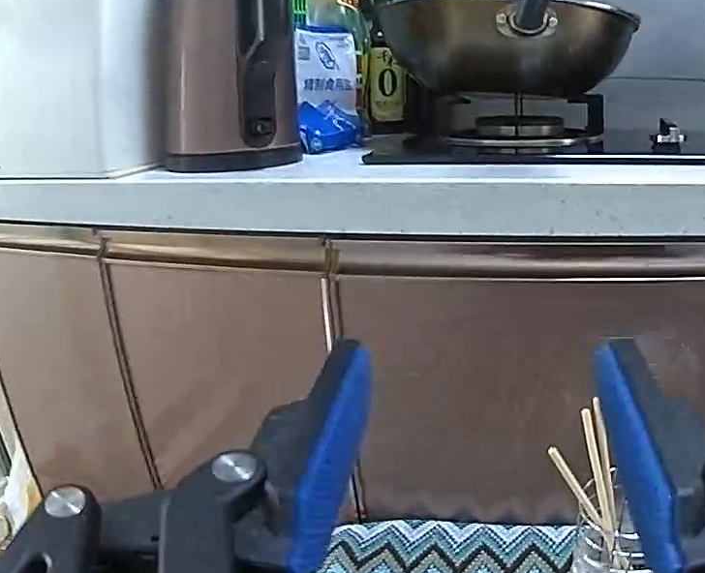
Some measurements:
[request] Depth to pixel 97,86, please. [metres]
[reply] 0.53 metres
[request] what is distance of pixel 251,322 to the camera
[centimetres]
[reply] 55 centimetres
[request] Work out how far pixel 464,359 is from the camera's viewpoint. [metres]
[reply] 0.50 metres
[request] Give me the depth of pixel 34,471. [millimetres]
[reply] 777 millimetres
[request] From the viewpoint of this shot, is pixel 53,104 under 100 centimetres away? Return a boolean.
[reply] True
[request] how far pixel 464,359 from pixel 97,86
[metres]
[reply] 0.43 metres
